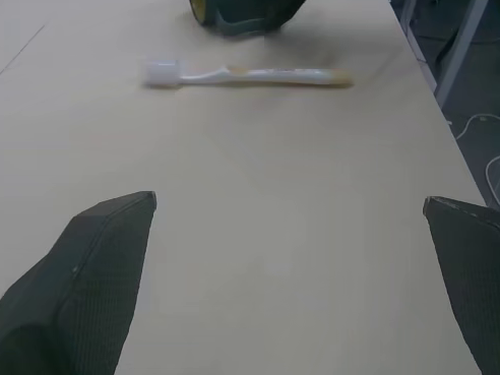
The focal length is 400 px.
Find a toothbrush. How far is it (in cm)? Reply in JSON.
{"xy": [166, 74], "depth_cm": 35.8}
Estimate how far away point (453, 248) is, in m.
0.089
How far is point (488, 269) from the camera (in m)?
0.075
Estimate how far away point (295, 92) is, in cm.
35.1
